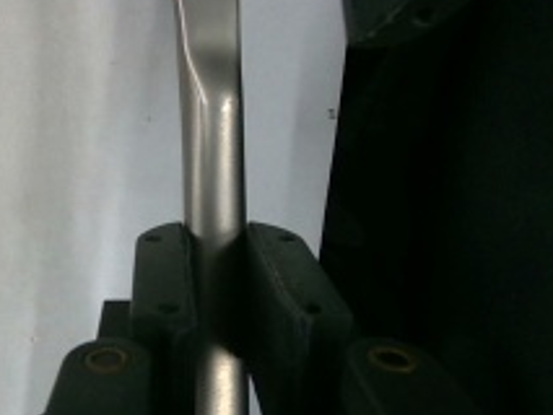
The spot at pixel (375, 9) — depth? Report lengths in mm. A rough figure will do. Around 104 mm.
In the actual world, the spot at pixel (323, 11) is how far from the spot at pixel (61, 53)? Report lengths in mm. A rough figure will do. 76 mm or so.
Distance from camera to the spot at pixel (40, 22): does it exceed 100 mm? yes
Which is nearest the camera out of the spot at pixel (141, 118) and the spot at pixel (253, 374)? The spot at pixel (253, 374), I think.
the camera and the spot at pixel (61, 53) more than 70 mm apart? yes
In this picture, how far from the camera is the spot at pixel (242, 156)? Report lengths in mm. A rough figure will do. It's about 90 mm away.
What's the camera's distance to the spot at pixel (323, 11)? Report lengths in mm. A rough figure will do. 169 mm or so.
